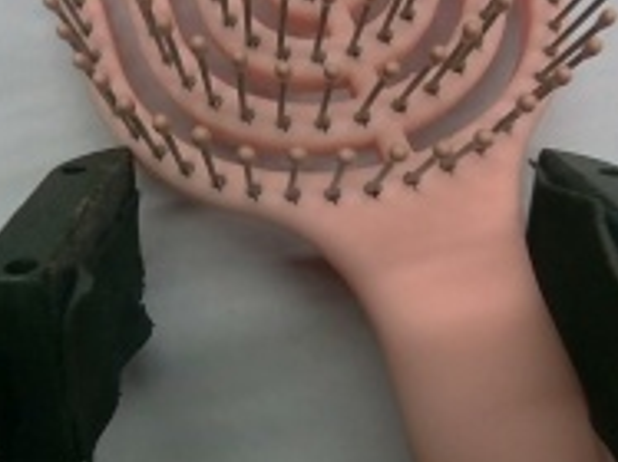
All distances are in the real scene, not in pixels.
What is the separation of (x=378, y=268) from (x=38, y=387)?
3.9 cm

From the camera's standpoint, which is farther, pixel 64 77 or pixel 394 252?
pixel 64 77

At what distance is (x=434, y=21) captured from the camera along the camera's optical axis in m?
0.097

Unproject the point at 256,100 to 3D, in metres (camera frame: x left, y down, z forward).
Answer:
(0.007, -0.017, 0.092)

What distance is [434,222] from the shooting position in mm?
85

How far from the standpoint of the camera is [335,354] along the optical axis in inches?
4.07

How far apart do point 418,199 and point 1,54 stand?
0.069m

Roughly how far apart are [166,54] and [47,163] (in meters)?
0.028

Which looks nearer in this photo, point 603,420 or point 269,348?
point 603,420

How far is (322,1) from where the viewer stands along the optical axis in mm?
93

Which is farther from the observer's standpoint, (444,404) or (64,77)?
(64,77)

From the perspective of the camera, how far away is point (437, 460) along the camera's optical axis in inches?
3.07

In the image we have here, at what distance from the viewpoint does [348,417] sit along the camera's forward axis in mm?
102

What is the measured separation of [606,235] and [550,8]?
0.037m

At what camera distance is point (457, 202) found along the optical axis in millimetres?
86

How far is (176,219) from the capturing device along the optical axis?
102 millimetres

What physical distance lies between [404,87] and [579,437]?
47 mm

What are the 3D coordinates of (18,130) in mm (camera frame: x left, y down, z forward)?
(44, -15, 107)

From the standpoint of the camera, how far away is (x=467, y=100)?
9.4 centimetres

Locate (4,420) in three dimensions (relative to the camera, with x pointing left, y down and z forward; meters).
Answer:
(0.029, 0.018, 0.066)

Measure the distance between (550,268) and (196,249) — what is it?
49mm
